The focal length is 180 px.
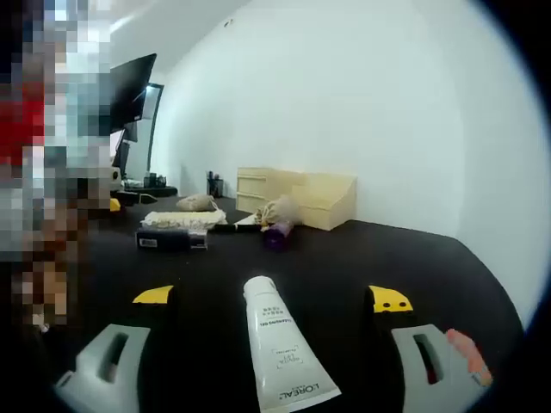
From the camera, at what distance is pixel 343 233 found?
405mm

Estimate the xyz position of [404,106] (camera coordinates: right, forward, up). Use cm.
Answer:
(43.2, 41.7, 32.8)

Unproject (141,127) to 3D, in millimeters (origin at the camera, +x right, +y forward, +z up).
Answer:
(-1953, 1995, 1153)

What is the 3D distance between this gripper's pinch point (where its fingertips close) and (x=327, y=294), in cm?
6.9

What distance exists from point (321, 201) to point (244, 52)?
111.1 centimetres

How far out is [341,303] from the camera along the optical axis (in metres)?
0.149

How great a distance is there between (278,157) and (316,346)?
737 mm

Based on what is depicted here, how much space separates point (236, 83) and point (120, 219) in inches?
38.39

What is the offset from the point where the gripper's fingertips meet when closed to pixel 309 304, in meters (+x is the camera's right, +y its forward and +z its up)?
(0.023, 0.023, -0.038)

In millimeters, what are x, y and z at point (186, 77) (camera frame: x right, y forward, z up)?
(-922, 1415, 1354)

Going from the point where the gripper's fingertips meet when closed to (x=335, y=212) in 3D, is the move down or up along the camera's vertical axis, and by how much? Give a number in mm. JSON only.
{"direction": "up", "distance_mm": 39}

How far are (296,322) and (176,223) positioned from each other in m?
0.300

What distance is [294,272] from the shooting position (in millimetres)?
215

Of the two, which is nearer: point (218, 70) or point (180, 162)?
point (218, 70)

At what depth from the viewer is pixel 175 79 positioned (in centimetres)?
163.4

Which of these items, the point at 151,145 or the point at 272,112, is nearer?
the point at 272,112

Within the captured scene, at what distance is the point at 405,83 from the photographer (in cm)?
39.0

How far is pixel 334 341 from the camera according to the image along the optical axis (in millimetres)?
101

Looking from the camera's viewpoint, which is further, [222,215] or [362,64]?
[362,64]

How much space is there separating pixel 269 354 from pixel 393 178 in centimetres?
58.3

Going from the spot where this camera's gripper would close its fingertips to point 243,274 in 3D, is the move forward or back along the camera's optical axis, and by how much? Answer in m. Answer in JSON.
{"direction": "forward", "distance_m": 0.074}

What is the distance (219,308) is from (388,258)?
0.265 m

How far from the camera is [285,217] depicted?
0.427 m

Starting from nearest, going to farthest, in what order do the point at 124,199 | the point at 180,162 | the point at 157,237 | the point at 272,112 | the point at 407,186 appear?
the point at 157,237
the point at 124,199
the point at 407,186
the point at 272,112
the point at 180,162

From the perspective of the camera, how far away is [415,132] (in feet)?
1.349

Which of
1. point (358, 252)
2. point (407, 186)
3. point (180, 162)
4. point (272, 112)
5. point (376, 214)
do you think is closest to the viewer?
point (358, 252)

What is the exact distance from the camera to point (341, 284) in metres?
0.185
